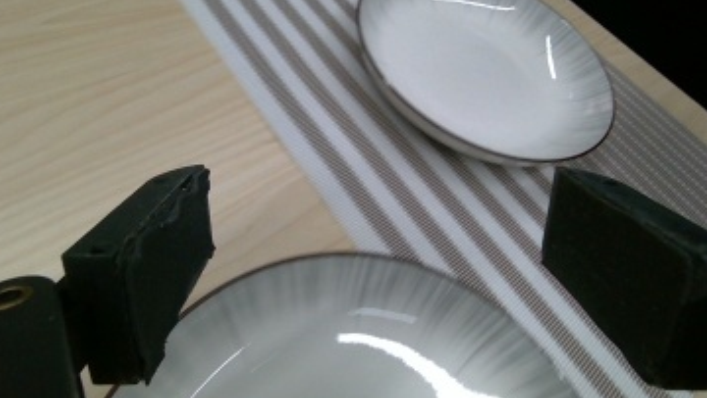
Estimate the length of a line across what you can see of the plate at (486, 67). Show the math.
Physical size ≈ 17.9 cm
Edge pixels: (358, 4), (608, 129)
Size in pixels = √((608 − 358)² + (129 − 4)²) = 280 px
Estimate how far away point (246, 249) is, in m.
0.202
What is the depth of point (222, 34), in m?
0.275
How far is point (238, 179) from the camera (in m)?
0.222
